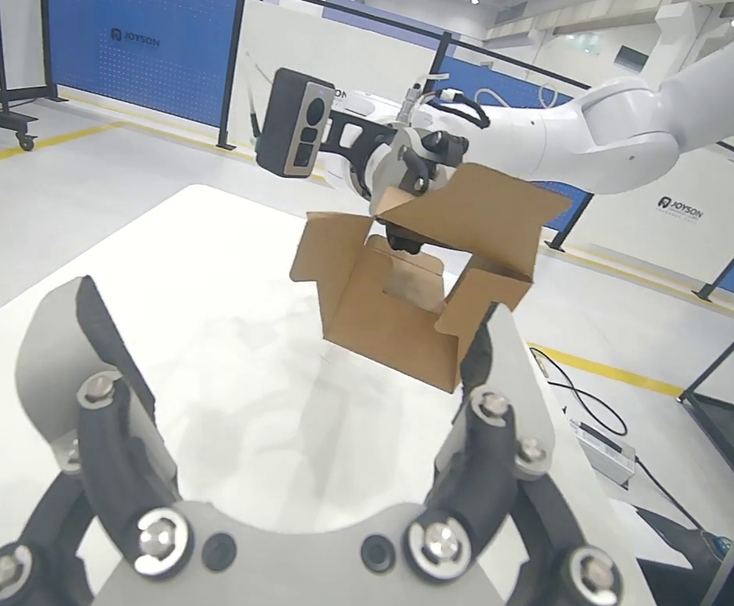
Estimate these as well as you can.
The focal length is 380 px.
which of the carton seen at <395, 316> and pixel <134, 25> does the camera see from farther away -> Pixel <134, 25>.
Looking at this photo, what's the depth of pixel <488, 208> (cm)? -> Roughly 14.7 cm.
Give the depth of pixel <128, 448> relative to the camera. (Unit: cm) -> Roughly 6.5 cm.
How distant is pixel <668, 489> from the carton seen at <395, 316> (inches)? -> Roughly 66.9 in.
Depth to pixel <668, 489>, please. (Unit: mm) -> Roughly 1403 mm.
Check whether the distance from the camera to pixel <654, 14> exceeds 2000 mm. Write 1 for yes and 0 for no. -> 1
